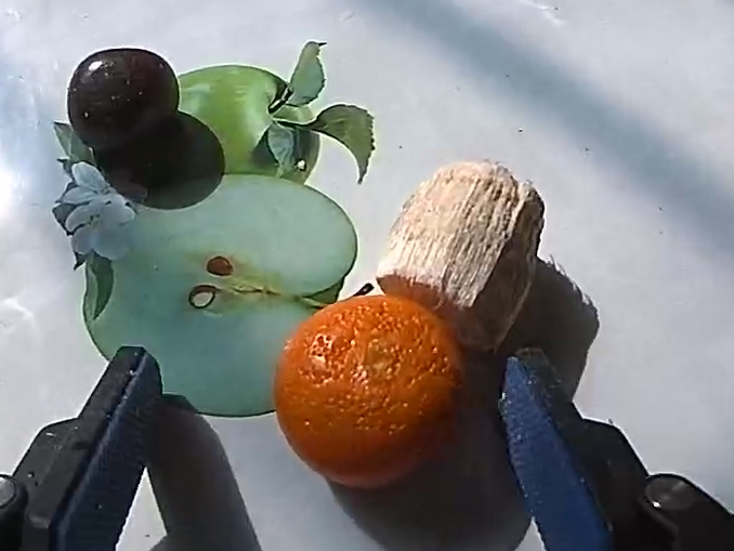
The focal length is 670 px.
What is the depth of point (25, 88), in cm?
16.6
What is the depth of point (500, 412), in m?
0.119
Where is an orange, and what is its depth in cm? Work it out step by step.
Location: (366, 381)
Endpoints: (275, 390), (456, 390)
Size in pixels = 456 - 275 = 181 px
Physical size ~ 2.8 cm
Distance from the camera = focal length * physical size / size in pixels = 670 * 2.8 / 181 = 10.4 cm
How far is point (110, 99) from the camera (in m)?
0.141
